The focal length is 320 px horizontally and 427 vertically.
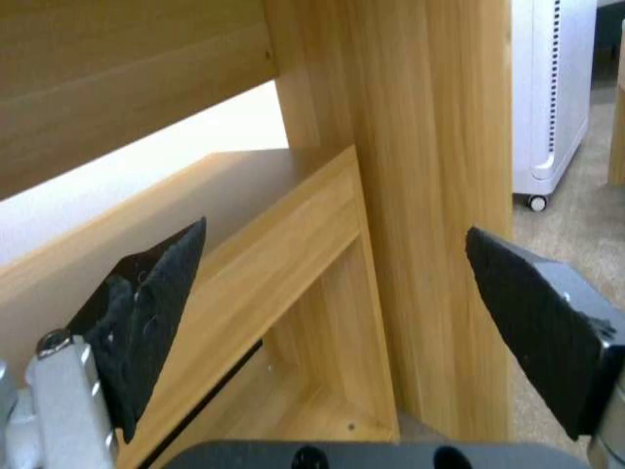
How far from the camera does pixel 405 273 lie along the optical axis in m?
0.527

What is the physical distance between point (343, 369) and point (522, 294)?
20.68 inches

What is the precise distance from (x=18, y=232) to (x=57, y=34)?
0.319m

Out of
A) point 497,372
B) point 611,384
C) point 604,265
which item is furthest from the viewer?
point 604,265

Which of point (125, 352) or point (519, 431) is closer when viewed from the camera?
point (125, 352)

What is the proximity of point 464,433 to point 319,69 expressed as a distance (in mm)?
536

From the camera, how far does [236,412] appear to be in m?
0.683

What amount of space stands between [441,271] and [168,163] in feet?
1.904

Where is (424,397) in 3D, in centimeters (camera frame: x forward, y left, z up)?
(60.8, -21.7, -23.0)

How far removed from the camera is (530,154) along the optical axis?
0.988m

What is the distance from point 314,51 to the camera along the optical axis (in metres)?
0.490

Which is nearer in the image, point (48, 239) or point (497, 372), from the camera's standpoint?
point (497, 372)

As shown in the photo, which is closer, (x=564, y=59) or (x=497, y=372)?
(x=497, y=372)

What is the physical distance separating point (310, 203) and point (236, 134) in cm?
51.7

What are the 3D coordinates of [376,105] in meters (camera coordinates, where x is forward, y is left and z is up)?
(0.449, -0.092, 0.138)

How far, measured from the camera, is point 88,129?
385 mm

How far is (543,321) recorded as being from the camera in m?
0.084

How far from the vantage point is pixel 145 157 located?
0.667 meters

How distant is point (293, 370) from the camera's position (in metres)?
0.725

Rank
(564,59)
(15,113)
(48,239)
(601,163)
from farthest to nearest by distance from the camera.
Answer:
1. (601,163)
2. (564,59)
3. (48,239)
4. (15,113)

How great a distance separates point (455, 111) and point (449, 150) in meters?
0.038

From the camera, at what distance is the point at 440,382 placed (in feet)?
1.854

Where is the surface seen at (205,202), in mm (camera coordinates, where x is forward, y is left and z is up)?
(406, 135, 32)
